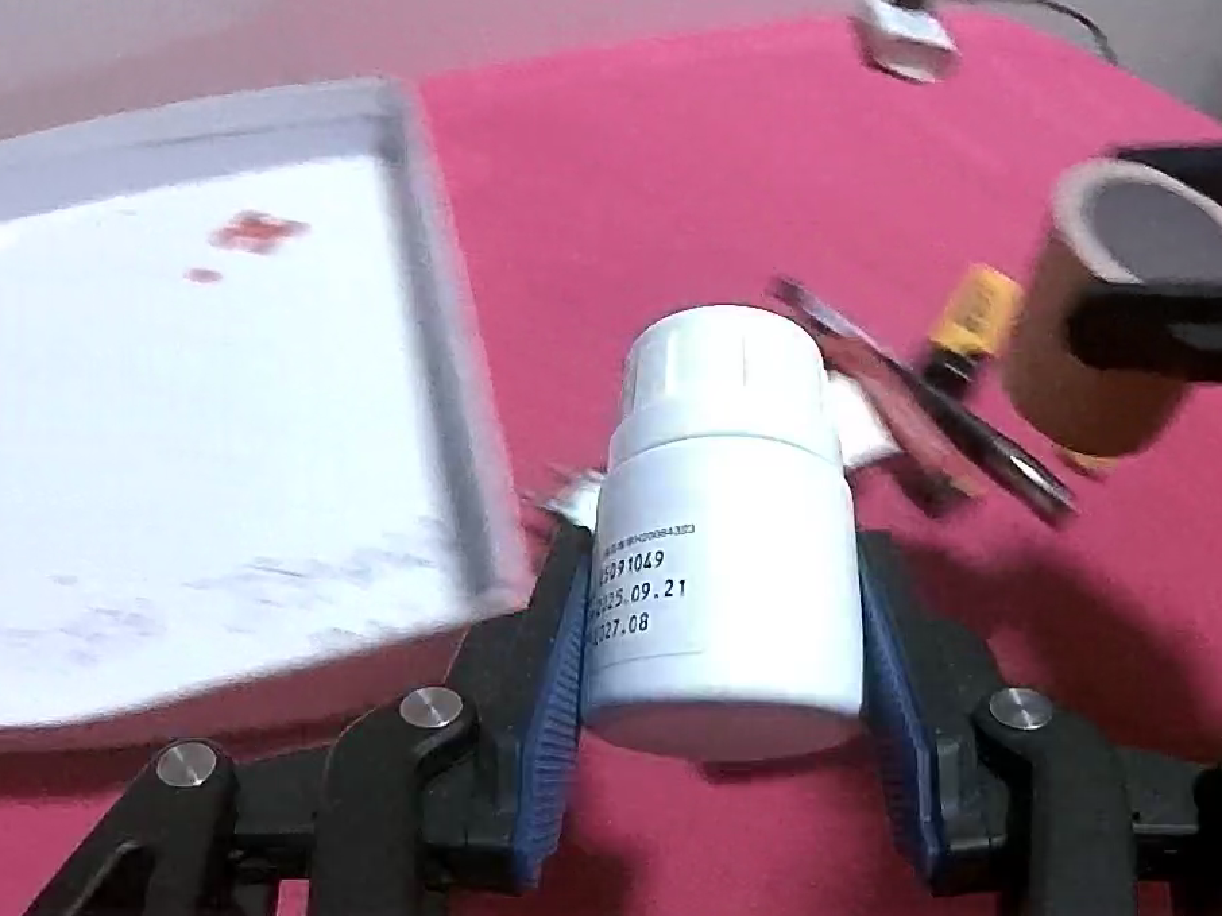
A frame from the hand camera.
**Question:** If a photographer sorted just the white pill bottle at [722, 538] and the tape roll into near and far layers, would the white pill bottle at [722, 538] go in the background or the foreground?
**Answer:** the foreground

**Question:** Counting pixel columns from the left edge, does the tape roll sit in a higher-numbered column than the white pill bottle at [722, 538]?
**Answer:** yes

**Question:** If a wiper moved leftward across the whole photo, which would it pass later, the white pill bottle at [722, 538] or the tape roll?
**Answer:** the white pill bottle

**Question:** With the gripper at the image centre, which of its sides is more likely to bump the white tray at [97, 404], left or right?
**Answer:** left

